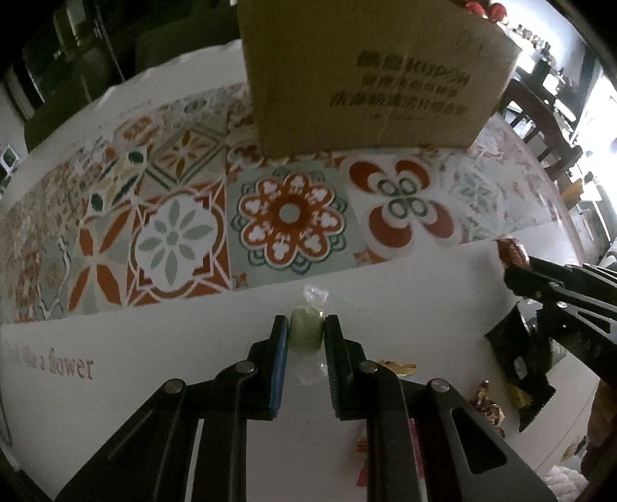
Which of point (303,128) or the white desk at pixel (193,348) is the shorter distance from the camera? The white desk at pixel (193,348).
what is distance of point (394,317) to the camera 14.0 cm.
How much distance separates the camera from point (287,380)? 12.6 cm.
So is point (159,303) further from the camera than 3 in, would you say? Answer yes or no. Yes.
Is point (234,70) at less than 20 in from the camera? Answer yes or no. Yes.
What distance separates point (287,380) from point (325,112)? 18.1 cm.
